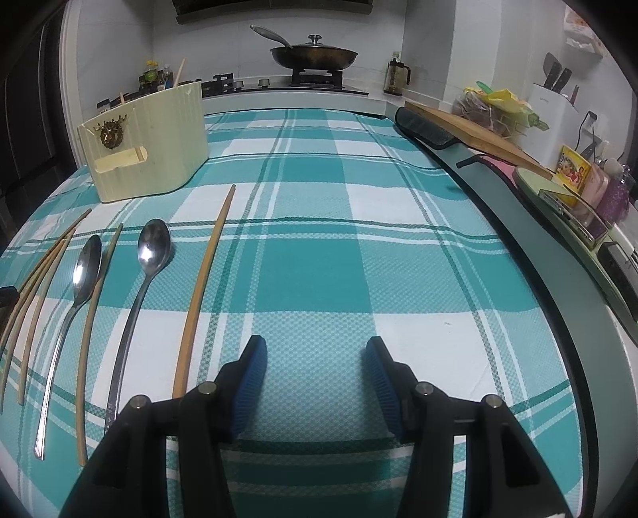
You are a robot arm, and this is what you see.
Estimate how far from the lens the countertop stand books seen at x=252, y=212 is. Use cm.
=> no countertop stand books visible
What distance separates the point at x=388, y=286 from the holder seen at x=156, y=147 in cm?
=> 27.2 cm
Estimate depth: the point at x=328, y=349. Use cm.
=> 13.2 cm
